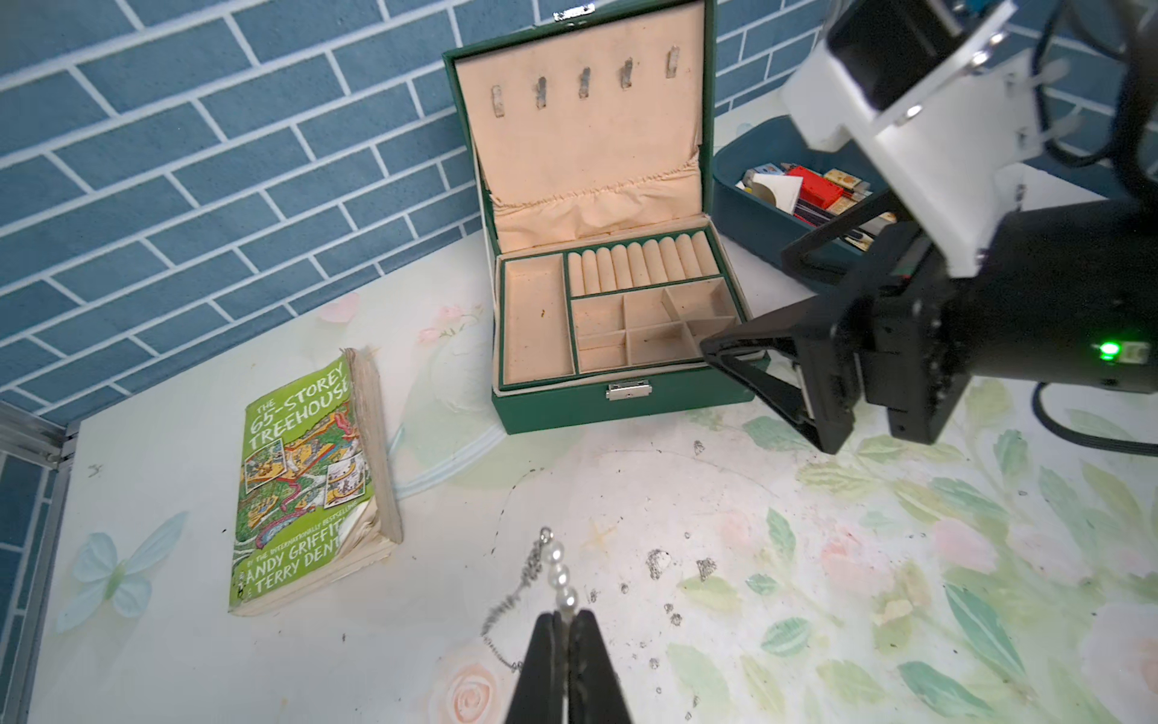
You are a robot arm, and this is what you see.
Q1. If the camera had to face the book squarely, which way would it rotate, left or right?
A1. Left

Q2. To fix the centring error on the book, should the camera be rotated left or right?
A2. Left

